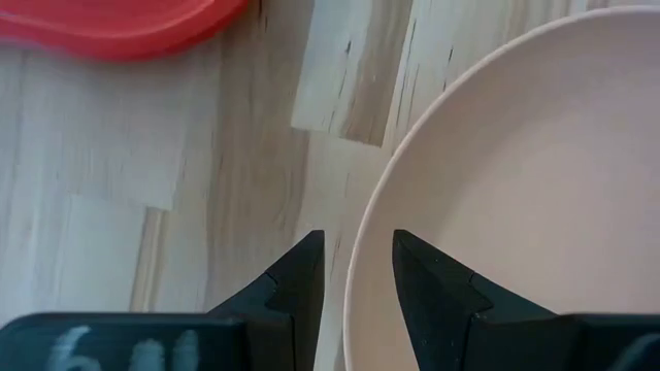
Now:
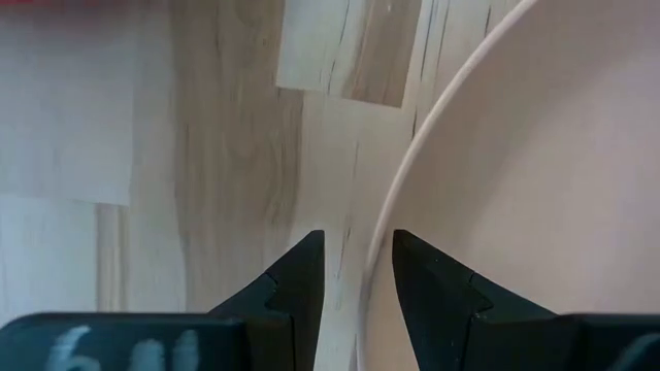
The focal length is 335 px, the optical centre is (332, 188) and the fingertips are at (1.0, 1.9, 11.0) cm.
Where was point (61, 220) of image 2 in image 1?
[116, 219]
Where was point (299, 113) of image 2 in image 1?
[306, 148]
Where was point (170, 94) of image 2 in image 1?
[212, 129]
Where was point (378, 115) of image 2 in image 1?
[364, 152]
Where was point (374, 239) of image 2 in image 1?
[355, 246]
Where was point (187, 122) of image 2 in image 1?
[222, 149]
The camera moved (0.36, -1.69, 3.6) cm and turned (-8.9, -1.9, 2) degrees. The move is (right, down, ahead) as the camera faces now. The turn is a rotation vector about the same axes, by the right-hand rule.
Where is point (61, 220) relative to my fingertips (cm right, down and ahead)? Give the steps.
Same point in image 1: (116, 219)
Lens distortion: small
Corrected for the turn = (116, 219) rotated by (8.9, 1.9, -2) degrees = (132, 174)
Disparity in x = 132 - 61 = 71 px
Pixels from centre = 132 - 332 = -200 px
Depth = (focal length · move right - pixels from centre · move ahead) / disparity = (335 · 0.36 - (-200) · 3.6) / 71 = (120.6 - (-720)) / 71 = 840.6 / 71 = 11.8 cm
Right of the camera ≈ -9.7 cm
Down from the camera ≈ 1.1 cm
Offset = (right, down, depth) - fingertips = (-9.7, 1.1, 11.8) - (1.0, 1.9, 11.0) = (-10.7, -0.8, 0.8) cm
Between the fingers? no
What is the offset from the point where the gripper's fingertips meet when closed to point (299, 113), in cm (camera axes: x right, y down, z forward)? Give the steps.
Same point in image 1: (306, 148)
Lens distortion: small, but the parallax is too slight for a reliable depth
Estimated depth ≈ 11.8 cm
Right of the camera = (x - centre x) · depth / focal length = (299 - 332) · 11.8 / 335 = -1.2 cm
Down from the camera = (y - centre y) · depth / focal length = (113 - 188) · 11.8 / 335 = -2.6 cm
Offset = (right, down, depth) - fingertips = (-1.2, -2.6, 11.8) - (1.0, 1.9, 11.0) = (-2.2, -4.5, 0.8) cm
Between the fingers? no
